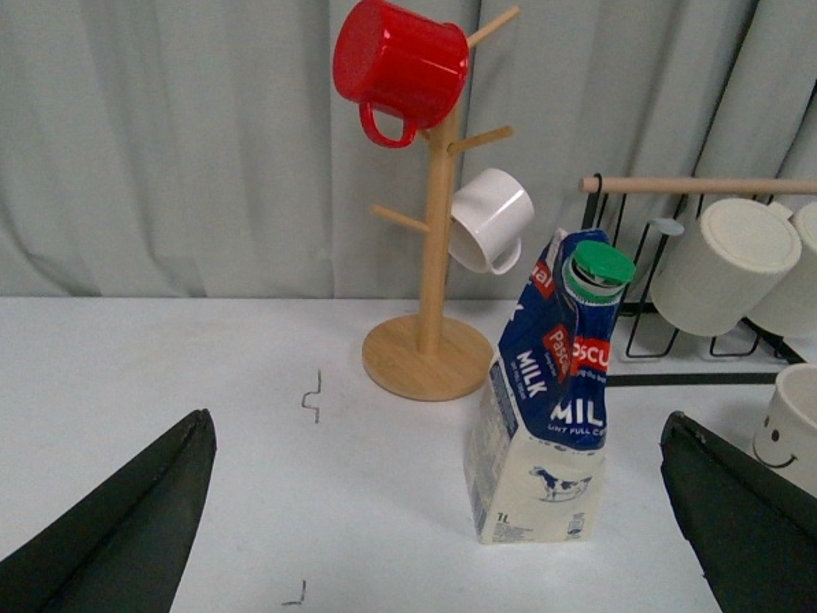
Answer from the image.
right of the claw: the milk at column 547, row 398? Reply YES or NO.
YES
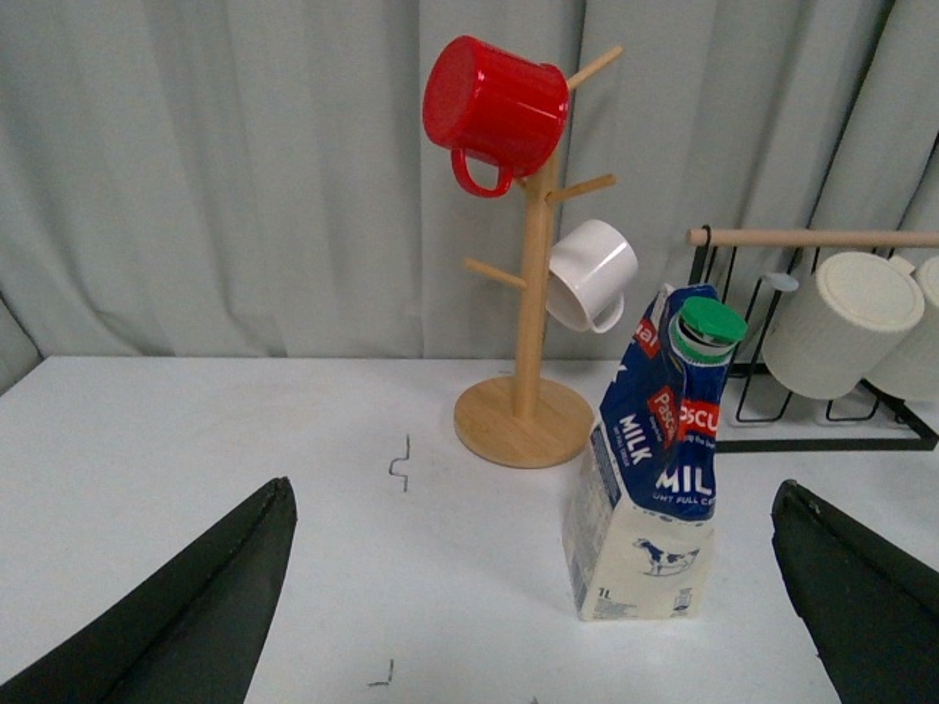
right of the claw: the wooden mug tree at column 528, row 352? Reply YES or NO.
YES
